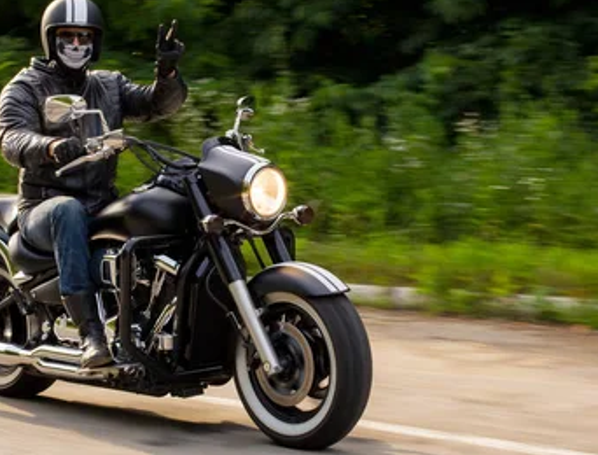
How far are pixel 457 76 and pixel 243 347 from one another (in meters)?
8.36

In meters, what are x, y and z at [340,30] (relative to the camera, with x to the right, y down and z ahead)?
(0.43, -2.07, 15.89)

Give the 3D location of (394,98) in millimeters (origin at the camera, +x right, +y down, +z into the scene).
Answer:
(898, -1212, 14257)

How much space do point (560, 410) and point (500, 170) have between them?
4.64 meters

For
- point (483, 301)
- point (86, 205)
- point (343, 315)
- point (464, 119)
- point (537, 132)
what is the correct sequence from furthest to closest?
1. point (464, 119)
2. point (537, 132)
3. point (483, 301)
4. point (86, 205)
5. point (343, 315)

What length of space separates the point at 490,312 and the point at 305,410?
3.57m

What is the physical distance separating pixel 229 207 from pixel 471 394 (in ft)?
6.08

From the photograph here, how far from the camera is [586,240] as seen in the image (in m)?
10.6

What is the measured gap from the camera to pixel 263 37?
51.8 ft

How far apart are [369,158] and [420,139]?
1.49 ft

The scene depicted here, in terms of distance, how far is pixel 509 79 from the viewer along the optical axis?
13781mm

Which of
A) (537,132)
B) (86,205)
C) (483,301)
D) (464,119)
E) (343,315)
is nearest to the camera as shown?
(343,315)

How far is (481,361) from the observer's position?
831 cm

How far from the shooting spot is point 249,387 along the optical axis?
6408 mm

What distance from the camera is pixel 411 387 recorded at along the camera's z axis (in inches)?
301

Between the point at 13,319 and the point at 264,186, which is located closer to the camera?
the point at 264,186

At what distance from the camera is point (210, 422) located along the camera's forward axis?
22.6 feet

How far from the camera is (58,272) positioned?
6883mm

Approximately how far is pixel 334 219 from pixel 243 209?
19.6 feet

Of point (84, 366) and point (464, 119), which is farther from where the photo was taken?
point (464, 119)

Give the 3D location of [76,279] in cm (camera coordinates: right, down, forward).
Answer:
(-98, 23, 673)

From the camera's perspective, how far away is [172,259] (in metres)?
6.55

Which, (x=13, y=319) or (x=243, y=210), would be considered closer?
(x=243, y=210)
